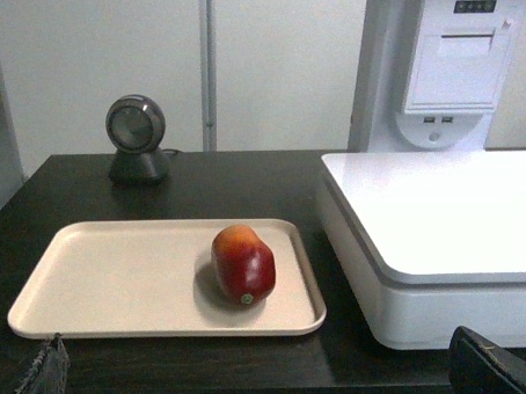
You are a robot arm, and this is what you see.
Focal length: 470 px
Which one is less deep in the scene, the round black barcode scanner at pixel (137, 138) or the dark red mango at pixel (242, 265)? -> dark red mango
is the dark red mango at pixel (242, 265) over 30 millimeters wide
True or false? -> true
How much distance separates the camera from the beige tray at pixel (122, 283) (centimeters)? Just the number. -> 50.2
